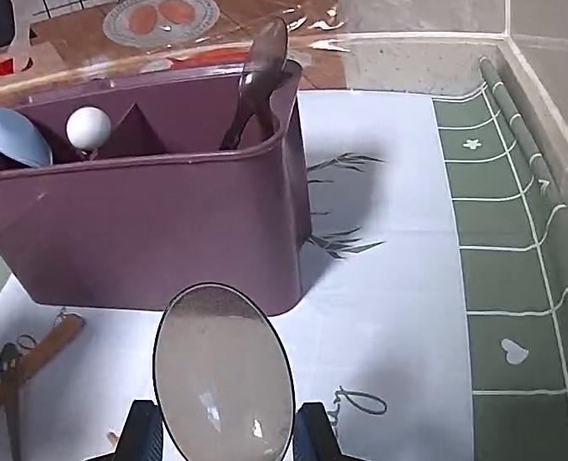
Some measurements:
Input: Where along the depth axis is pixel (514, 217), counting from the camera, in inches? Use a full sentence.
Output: Pixel (514, 217) is at a depth of 12.0 inches.
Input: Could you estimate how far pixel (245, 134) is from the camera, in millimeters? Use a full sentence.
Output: The estimated depth of pixel (245, 134) from the camera is 269 millimeters.
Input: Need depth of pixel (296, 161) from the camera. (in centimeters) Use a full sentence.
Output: The camera sees pixel (296, 161) at a depth of 25.6 centimeters.
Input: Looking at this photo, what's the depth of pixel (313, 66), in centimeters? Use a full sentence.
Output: The distance between the lens and pixel (313, 66) is 45.2 centimeters.
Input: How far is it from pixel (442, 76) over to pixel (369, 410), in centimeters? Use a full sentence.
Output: The distance of pixel (442, 76) from pixel (369, 410) is about 32.2 centimeters.
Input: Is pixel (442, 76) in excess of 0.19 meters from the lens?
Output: yep
